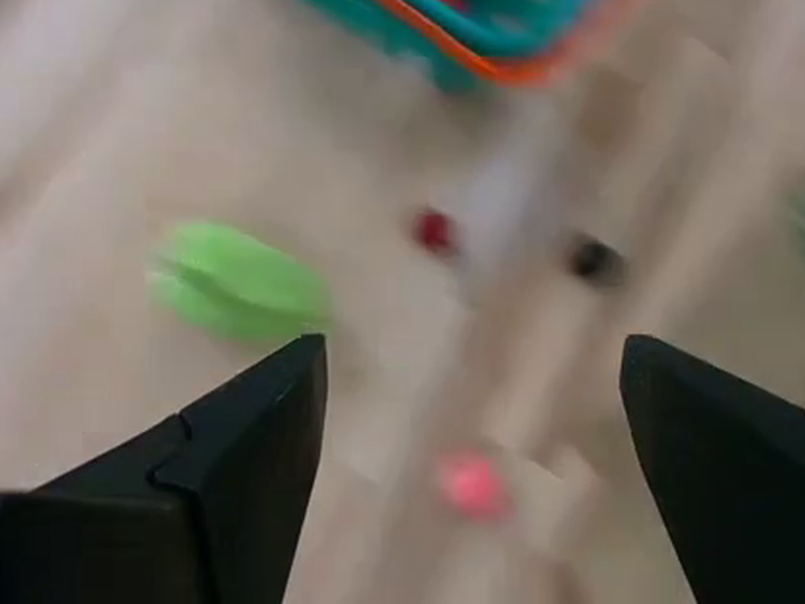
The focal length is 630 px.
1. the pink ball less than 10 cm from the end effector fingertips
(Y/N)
N
